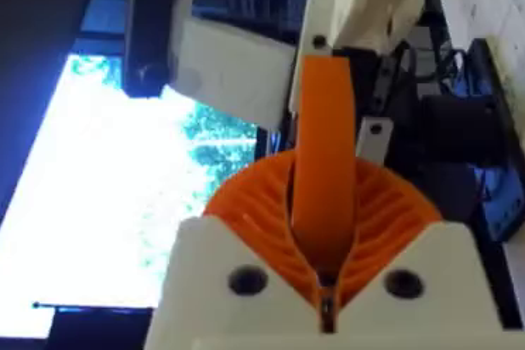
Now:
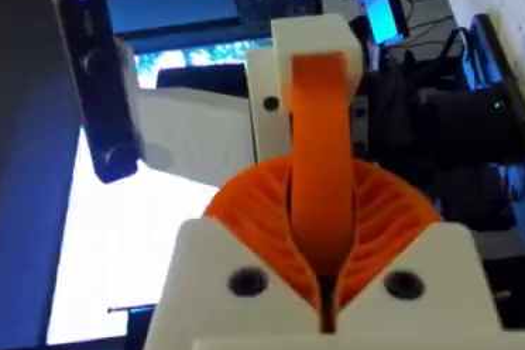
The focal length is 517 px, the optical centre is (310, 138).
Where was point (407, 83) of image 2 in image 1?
[412, 79]
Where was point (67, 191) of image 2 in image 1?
[18, 171]
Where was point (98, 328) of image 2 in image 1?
[16, 323]
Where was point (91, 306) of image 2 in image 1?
[17, 298]
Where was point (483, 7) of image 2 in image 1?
[483, 33]
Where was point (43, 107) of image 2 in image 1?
[10, 89]
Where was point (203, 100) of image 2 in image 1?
[246, 37]
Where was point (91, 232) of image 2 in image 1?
[31, 223]
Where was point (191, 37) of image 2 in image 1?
hidden
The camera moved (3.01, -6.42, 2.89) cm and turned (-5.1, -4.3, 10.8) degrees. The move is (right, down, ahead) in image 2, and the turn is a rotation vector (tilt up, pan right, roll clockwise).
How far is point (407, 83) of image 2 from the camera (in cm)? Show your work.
Same point in image 1: (412, 79)
Lens distortion: small
Without the rotation = (412, 79) rotated by (5.1, 4.3, -10.8) degrees = (437, 8)
Disparity in y = 8 − 83 = -75 px
Pixels from centre = 8 − 138 = -130 px
Depth = (focal length × move down − pixels from centre × move ahead) ÷ disparity = (517 × (-6.42) − (-130) × 2.89) ÷ (-75) = (-3319.14 − (-375.7)) ÷ (-75) = -2943.44 ÷ (-75) = 39.2 cm
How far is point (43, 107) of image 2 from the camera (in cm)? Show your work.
Same point in image 1: (10, 89)
Lens distortion: small
Without the rotation = (10, 89) rotated by (5.1, 4.3, -10.8) degrees = (50, 97)
Disparity in y = 97 − 107 = -10 px
Pixels from centre = 97 − 138 = -41 px
Depth = (focal length × move down − pixels from centre × move ahead) ÷ disparity = (517 × (-6.42) − (-41) × 2.89) ÷ (-10) = (-3319.14 − (-118.49)) ÷ (-10) = -3200.65 ÷ (-10) = 320.1 cm
